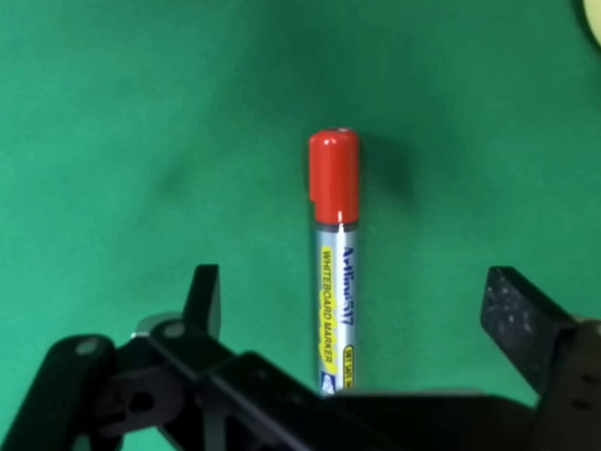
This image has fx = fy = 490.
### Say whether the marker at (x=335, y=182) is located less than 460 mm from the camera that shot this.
yes

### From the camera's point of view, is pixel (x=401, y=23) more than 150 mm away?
yes

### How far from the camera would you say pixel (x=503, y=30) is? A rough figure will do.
196 mm

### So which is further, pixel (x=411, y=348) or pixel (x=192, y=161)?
pixel (x=411, y=348)

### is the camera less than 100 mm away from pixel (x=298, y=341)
no

